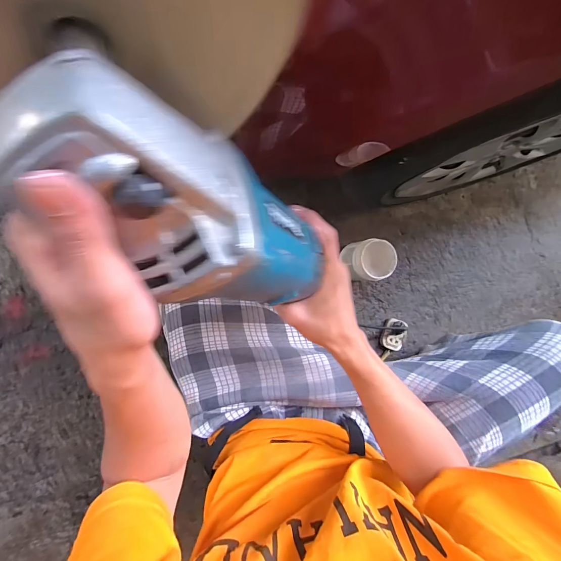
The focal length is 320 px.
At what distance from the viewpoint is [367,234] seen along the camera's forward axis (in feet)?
2.868

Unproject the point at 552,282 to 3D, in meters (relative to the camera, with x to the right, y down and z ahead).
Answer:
(0.797, 0.005, 0.949)

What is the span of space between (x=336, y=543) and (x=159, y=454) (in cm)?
17.4

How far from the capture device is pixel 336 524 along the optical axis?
0.265 metres

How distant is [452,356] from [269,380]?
30.1cm

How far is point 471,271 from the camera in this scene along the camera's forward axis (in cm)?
91.2

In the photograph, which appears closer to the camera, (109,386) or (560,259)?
(109,386)

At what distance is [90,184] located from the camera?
0.418 feet

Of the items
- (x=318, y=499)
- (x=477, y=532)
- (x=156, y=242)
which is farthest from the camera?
(x=318, y=499)

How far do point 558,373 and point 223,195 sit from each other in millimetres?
551

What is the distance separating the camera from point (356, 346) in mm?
346

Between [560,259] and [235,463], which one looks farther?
[560,259]

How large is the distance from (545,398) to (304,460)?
0.358 metres

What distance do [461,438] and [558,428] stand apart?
0.725m

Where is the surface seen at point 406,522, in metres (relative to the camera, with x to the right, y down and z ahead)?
(0.119, 0.229, 0.306)

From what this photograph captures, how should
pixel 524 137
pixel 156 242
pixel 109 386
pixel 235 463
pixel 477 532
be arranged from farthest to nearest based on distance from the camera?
1. pixel 524 137
2. pixel 235 463
3. pixel 477 532
4. pixel 109 386
5. pixel 156 242

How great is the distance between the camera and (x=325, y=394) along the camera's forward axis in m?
0.510

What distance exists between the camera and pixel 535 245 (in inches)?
37.51

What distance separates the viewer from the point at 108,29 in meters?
0.163

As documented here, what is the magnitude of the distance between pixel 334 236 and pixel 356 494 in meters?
0.252

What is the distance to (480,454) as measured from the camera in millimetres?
473

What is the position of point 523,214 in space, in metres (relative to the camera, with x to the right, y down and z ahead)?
(0.701, -0.190, 0.935)
